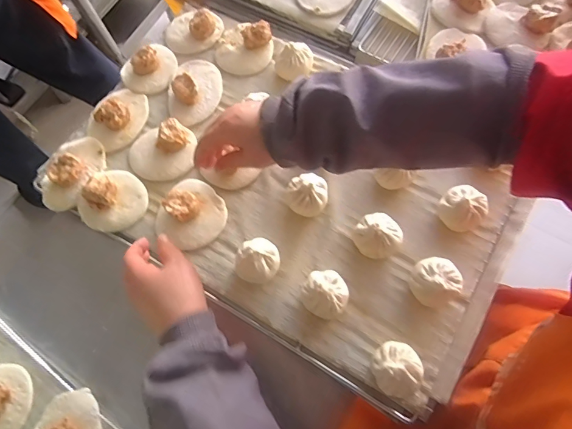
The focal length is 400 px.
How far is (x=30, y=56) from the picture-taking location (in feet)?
3.175

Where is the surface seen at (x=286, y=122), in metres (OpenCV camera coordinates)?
(0.000, -0.087, 0.376)

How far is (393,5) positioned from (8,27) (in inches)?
32.79

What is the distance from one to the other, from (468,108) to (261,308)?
313mm

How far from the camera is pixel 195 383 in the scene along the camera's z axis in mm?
315

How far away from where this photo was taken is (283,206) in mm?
534

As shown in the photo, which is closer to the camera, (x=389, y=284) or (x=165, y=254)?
(x=165, y=254)

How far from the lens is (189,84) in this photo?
22.86 inches

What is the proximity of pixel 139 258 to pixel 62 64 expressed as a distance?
0.844 meters

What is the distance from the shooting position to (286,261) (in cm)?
50.6

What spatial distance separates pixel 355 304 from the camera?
0.483m

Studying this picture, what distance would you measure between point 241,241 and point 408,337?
0.236 meters

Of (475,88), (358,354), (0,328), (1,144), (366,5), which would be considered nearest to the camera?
(475,88)

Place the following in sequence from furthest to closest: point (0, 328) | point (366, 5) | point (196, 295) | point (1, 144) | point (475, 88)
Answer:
point (1, 144)
point (366, 5)
point (0, 328)
point (196, 295)
point (475, 88)

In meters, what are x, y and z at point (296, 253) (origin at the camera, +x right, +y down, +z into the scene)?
(0.014, 0.050, 0.511)

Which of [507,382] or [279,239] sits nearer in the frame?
[507,382]

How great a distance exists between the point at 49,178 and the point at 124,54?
1.105 metres

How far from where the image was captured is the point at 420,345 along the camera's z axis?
0.462 metres

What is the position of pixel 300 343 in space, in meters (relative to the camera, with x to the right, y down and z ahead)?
(0.018, 0.153, 0.470)

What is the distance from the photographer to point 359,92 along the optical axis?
14.37 inches

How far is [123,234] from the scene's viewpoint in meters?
0.538

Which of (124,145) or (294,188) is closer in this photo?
(294,188)

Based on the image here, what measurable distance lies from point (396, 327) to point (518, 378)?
0.155 metres
